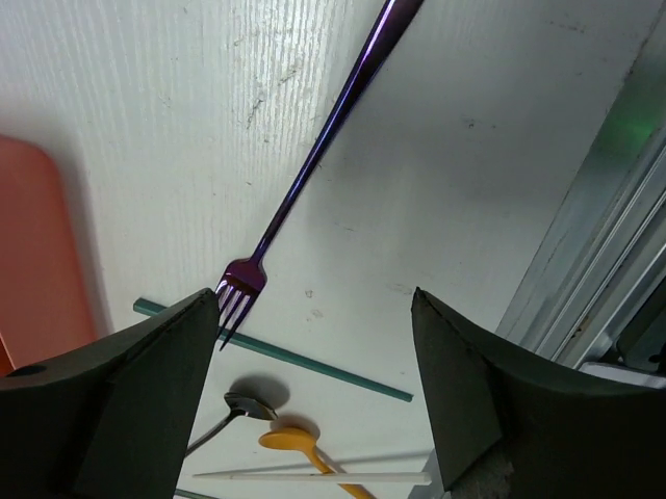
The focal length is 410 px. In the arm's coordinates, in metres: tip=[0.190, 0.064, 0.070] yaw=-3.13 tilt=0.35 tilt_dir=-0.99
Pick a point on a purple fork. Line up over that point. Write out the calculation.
Purple fork: at (239, 288)
Where the gripper would land: (346, 217)
Offset right in the picture ≈ -0.061 m
Offset up in the picture ≈ -0.052 m
Picture right, in the arm's axes = (cos(yaw), sin(yaw)) = (cos(-3.13), sin(-3.13)) = (-1.000, -0.012)
Picture up, in the arm's axes = (-sin(yaw), cos(yaw)) = (0.012, -1.000)
Move = offset right × picture right + offset up × picture up = -0.061 × (-1.000, -0.012) + (-0.052) × (0.012, -1.000) = (0.060, 0.053) m
Goal = tip + move = (0.190, 0.064) + (0.060, 0.053) = (0.250, 0.117) m
Distance to move = √(0.060² + 0.053²) = 0.080 m
Lined up before the move (within 0.02 m)? 0.080 ≥ 0.02, so no
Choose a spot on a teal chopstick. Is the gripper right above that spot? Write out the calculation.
Teal chopstick: at (147, 307)
Where the gripper would land: (346, 217)
Offset right in the picture ≈ -0.126 m
Offset up in the picture ≈ -0.077 m
Picture right, in the arm's axes = (cos(yaw), sin(yaw)) = (cos(-3.13), sin(-3.13)) = (-1.000, -0.012)
Picture up, in the arm's axes = (-sin(yaw), cos(yaw)) = (0.012, -1.000)
Move = offset right × picture right + offset up × picture up = -0.126 × (-1.000, -0.012) + (-0.077) × (0.012, -1.000) = (0.125, 0.079) m
Goal = tip + move = (0.190, 0.064) + (0.125, 0.079) = (0.315, 0.143) m
Distance to move = √(0.125² + 0.079²) = 0.148 m
Lined up (within 0.02 m)? 0.148 ≥ 0.02, so no
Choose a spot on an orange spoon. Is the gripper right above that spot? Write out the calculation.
Orange spoon: at (287, 439)
Where the gripper would land: (346, 217)
Offset right in the picture ≈ -0.037 m
Offset up in the picture ≈ -0.185 m
Picture right, in the arm's axes = (cos(yaw), sin(yaw)) = (cos(-3.13), sin(-3.13)) = (-1.000, -0.012)
Picture up, in the arm's axes = (-sin(yaw), cos(yaw)) = (0.012, -1.000)
Move = offset right × picture right + offset up × picture up = -0.037 × (-1.000, -0.012) + (-0.185) × (0.012, -1.000) = (0.035, 0.185) m
Goal = tip + move = (0.190, 0.064) + (0.035, 0.185) = (0.225, 0.249) m
Distance to move = √(0.035² + 0.185²) = 0.188 m
Lined up (within 0.02 m)? 0.188 ≥ 0.02, so no
